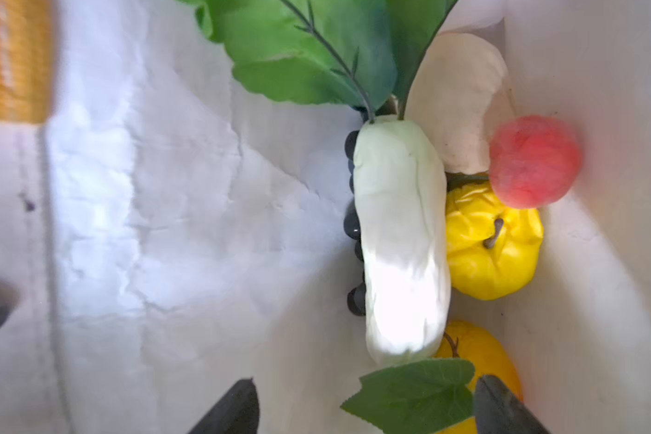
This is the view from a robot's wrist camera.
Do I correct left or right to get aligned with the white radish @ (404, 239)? right
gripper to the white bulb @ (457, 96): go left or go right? right
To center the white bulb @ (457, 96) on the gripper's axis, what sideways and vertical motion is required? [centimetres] right by 4.8 centimetres, up by 6.8 centimetres
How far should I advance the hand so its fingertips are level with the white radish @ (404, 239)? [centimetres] around 4.5 centimetres
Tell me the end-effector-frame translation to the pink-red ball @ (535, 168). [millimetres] right by 73 millimetres, up by 46 millimetres, forward by 64 millimetres
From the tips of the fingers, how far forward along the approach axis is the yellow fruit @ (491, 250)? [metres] around 0.082 metres
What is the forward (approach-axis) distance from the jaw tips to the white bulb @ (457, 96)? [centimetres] around 10.4 centimetres
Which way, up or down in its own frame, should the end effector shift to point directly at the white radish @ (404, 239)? up
